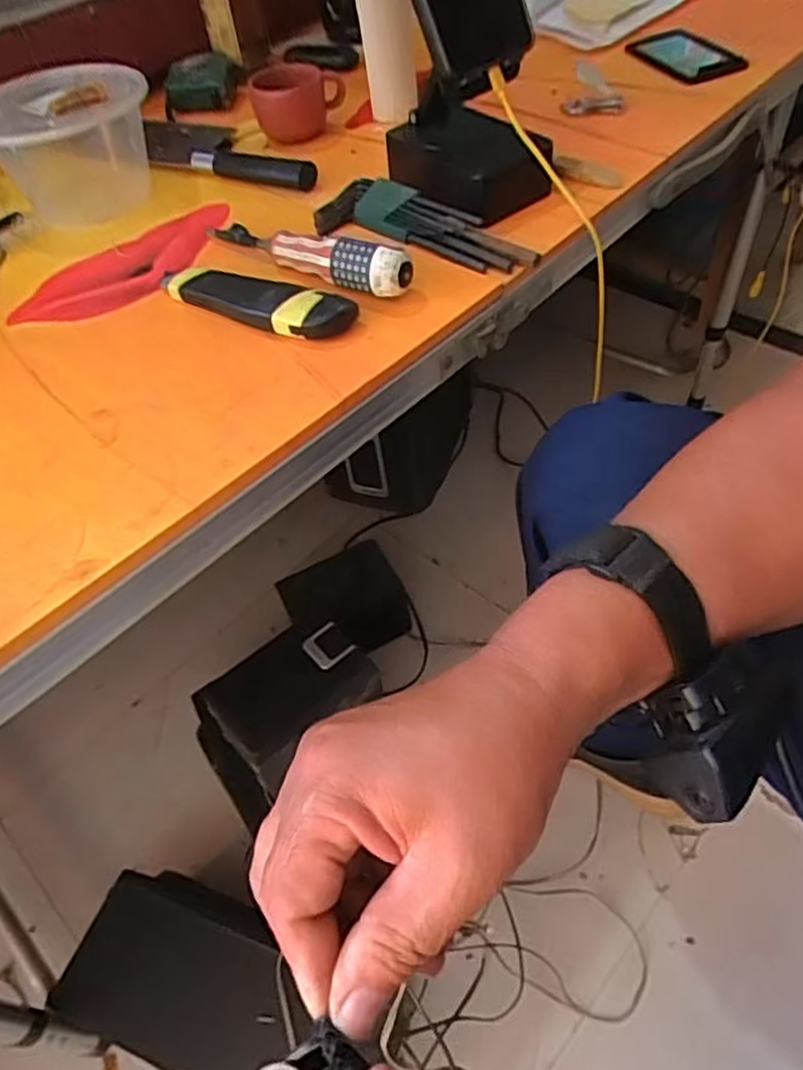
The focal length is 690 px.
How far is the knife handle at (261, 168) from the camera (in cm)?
58.5
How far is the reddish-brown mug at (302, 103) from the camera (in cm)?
62.9
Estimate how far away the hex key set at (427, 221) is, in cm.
50.4
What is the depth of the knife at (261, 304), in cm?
46.0
